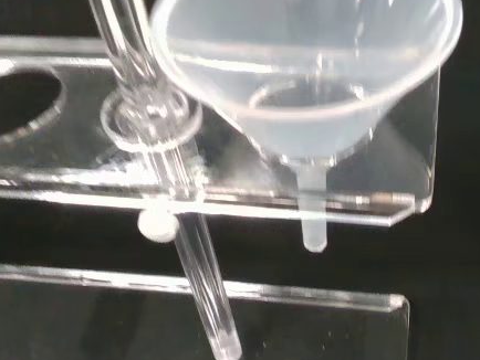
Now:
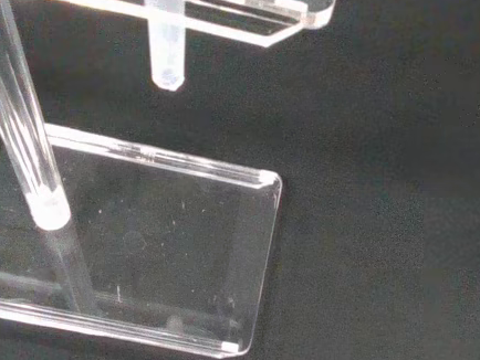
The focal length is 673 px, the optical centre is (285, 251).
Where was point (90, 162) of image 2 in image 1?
[255, 307]
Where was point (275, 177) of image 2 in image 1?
[403, 299]
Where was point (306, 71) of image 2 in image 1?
hidden
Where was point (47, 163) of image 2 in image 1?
[225, 313]
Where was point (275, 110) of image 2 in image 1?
[396, 243]
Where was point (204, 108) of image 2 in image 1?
[336, 250]
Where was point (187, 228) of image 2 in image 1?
[335, 350]
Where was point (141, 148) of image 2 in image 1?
[293, 290]
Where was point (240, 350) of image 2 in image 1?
out of view
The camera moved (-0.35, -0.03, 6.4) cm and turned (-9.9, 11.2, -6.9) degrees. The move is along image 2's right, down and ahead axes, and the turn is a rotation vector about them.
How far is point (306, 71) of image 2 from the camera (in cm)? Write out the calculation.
Match in image 1: hidden, so can't triangulate
Depth by eye ~ 37.5 cm
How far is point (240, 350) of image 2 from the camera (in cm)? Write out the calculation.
Match in image 1: out of view, so can't triangulate
Depth by eye ~ 29.4 cm
